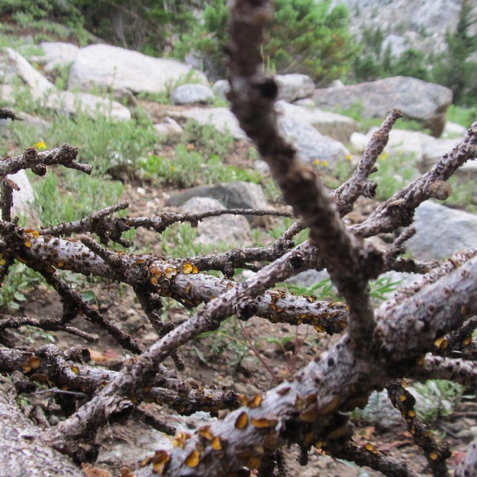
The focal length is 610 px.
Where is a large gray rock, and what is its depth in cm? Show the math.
Position in the image: (288, 126)
Edge pixels: (184, 110), (347, 150)
Apparent size = √((347 - 184)² + (150 - 110)²) = 168 px
Real size ≈ 116.2 cm
Depth = focal length · real size / apparent size = 610 · 116.2 / 168 = 421.9 cm
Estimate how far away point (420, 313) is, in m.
1.192
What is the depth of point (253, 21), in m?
1.016
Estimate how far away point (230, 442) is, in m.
1.217
